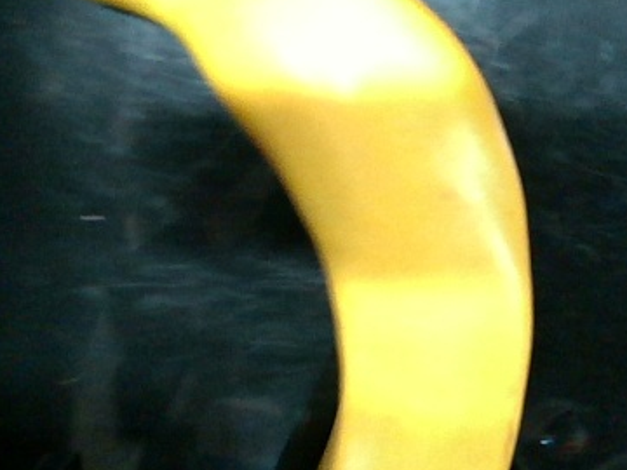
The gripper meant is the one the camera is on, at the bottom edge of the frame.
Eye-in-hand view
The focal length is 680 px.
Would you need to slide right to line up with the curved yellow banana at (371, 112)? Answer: yes
